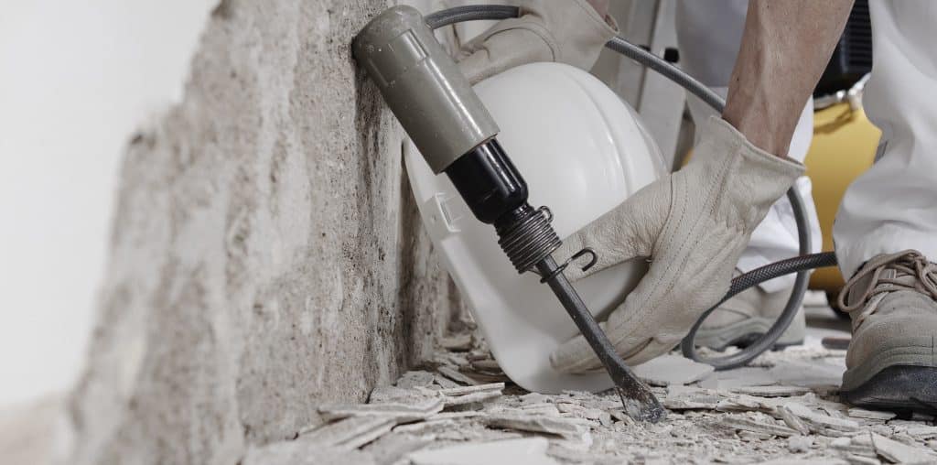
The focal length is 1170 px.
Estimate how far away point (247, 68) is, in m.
0.692
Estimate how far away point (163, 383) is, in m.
0.632
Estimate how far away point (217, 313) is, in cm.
66.7
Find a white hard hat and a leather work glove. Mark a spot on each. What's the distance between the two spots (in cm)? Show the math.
White hard hat: pixel (559, 178), depth ≈ 92.0 cm
Leather work glove: pixel (679, 242), depth ≈ 90.5 cm
Offset in the image plane ≈ 10.4 cm
Depth offset = 92.0 − 90.5 = 1.5 cm
Total distance = √(offset in the image plane² + depth offset²) = √(10.4² + 1.5²) = 10.5 cm
